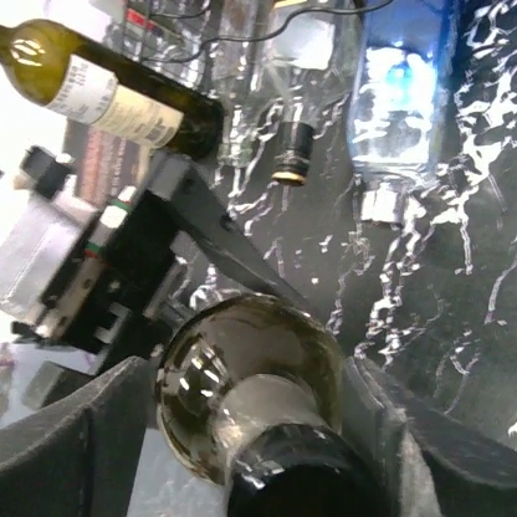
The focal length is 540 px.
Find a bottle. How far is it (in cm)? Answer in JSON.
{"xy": [70, 75], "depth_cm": 46.5}
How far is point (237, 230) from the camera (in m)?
0.281
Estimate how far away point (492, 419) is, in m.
0.373
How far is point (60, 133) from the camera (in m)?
0.831
